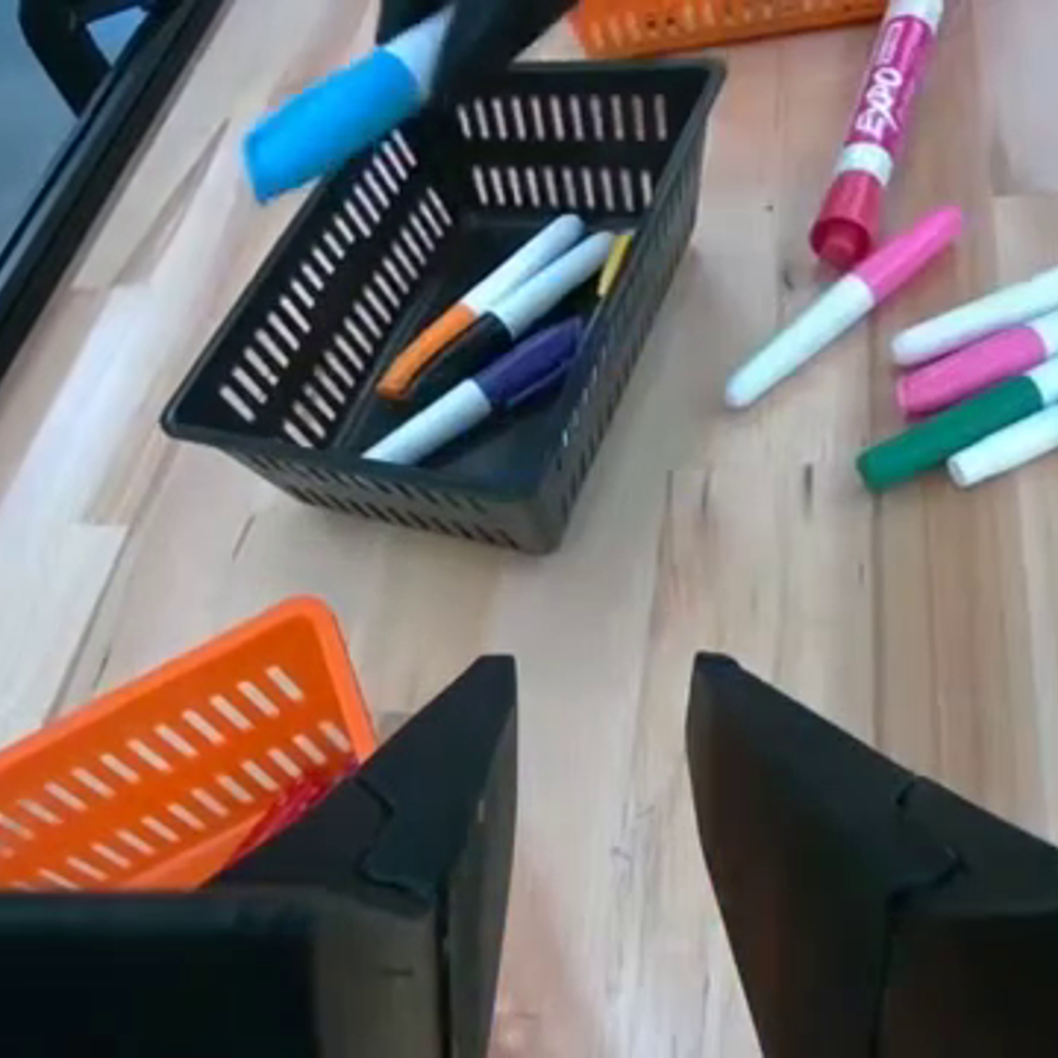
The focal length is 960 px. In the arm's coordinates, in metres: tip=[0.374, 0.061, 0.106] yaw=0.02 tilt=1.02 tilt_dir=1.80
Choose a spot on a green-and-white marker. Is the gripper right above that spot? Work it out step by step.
Green-and-white marker: at (909, 454)
Where the gripper would land: (748, 940)
Error right in the image ~ 0.056 m
Error up in the image ~ 0.106 m
Image right, in the arm's axes = (cos(yaw), sin(yaw)) = (cos(0.02), sin(0.02)) = (1.000, 0.020)
Image up, in the arm's axes = (-sin(yaw), cos(yaw)) = (-0.020, 1.000)
Move = error right * image right + error up * image up = 0.056 * (1.000, 0.020) + 0.106 * (-0.020, 1.000) = (0.054, 0.107) m
Target = tip + move = (0.374, 0.061) + (0.054, 0.107) = (0.428, 0.168) m
Length of the move = sqrt(0.054**2 + 0.107**2) = 0.120 m
Lined up (within 0.02 m)? 0.120 >= 0.02, so no
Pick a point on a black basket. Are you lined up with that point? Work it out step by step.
Black basket: at (577, 136)
Where the gripper would land: (748, 940)
Error right in the image ~ -0.014 m
Error up in the image ~ 0.233 m
Image right, in the arm's axes = (cos(yaw), sin(yaw)) = (cos(0.02), sin(0.02)) = (1.000, 0.020)
Image up, in the arm's axes = (-sin(yaw), cos(yaw)) = (-0.020, 1.000)
Move = error right * image right + error up * image up = -0.014 * (1.000, 0.020) + 0.233 * (-0.020, 1.000) = (-0.019, 0.233) m
Target = tip + move = (0.374, 0.061) + (-0.019, 0.233) = (0.355, 0.294) m
Length of the move = sqrt((-0.019)**2 + 0.233**2) = 0.234 m
Lined up (within 0.02 m)? 0.234 >= 0.02, so no
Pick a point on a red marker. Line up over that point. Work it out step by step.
Red marker: at (844, 230)
Where the gripper would land: (748, 940)
Error right in the image ~ 0.058 m
Error up in the image ~ 0.189 m
Image right, in the arm's axes = (cos(yaw), sin(yaw)) = (cos(0.02), sin(0.02)) = (1.000, 0.020)
Image up, in the arm's axes = (-sin(yaw), cos(yaw)) = (-0.020, 1.000)
Move = error right * image right + error up * image up = 0.058 * (1.000, 0.020) + 0.189 * (-0.020, 1.000) = (0.054, 0.190) m
Target = tip + move = (0.374, 0.061) + (0.054, 0.190) = (0.428, 0.251) m
Length of the move = sqrt(0.054**2 + 0.190**2) = 0.198 m
Lined up before moving (within 0.02 m)? 0.198 >= 0.02, so no
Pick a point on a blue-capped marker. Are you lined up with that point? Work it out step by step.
Blue-capped marker: at (342, 116)
Where the gripper would land: (748, 940)
Error right in the image ~ -0.041 m
Error up in the image ~ 0.120 m
Image right, in the arm's axes = (cos(yaw), sin(yaw)) = (cos(0.02), sin(0.02)) = (1.000, 0.020)
Image up, in the arm's axes = (-sin(yaw), cos(yaw)) = (-0.020, 1.000)
Move = error right * image right + error up * image up = -0.041 * (1.000, 0.020) + 0.120 * (-0.020, 1.000) = (-0.043, 0.119) m
Target = tip + move = (0.374, 0.061) + (-0.043, 0.119) = (0.331, 0.180) m
Length of the move = sqrt((-0.043)**2 + 0.119**2) = 0.127 m
Lined up (within 0.02 m)? 0.127 >= 0.02, so no
